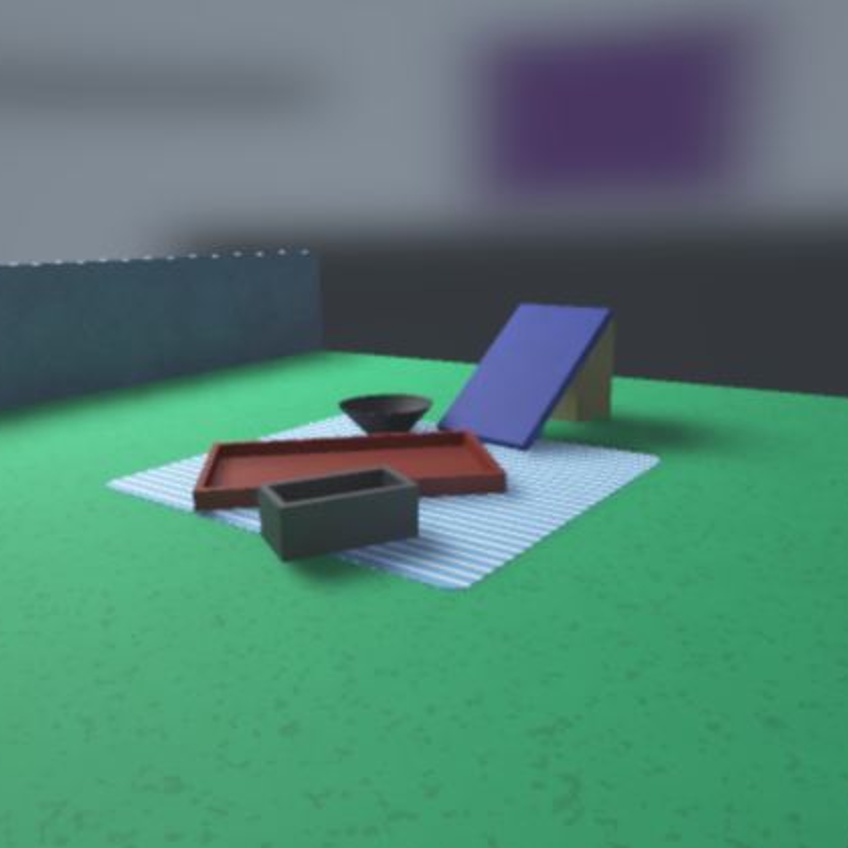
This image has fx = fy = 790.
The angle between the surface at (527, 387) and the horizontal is 40 degrees.
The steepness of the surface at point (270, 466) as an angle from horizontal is 0 degrees.
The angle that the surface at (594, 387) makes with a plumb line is 0 degrees.
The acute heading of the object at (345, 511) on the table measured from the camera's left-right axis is 26 degrees.
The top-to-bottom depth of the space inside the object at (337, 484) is 38mm.
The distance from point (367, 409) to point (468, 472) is 249mm.
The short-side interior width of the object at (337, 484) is 50mm.
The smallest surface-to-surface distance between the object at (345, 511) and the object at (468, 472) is 35mm.
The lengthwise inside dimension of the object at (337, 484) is 103mm.
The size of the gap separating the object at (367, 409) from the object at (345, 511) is 233mm.
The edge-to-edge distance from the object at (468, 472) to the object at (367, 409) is 27mm.
